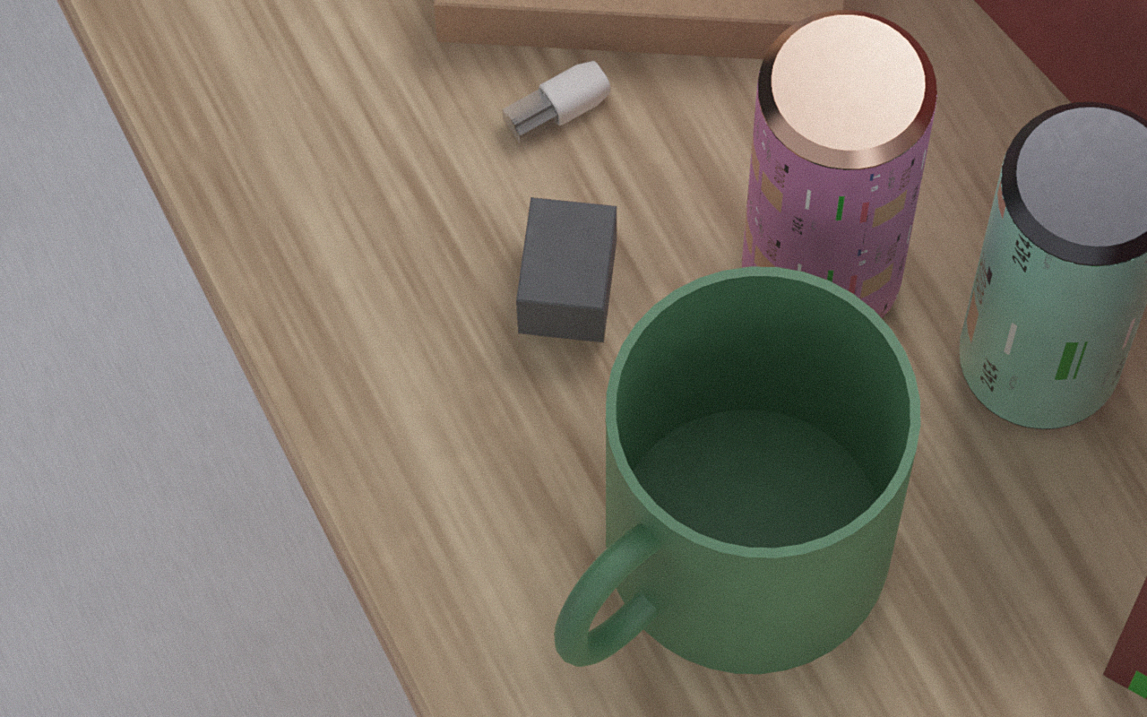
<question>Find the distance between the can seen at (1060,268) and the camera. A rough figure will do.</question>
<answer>95 cm</answer>
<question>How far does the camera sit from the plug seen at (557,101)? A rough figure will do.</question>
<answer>110 cm</answer>
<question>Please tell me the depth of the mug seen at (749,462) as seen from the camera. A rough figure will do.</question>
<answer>106 cm</answer>
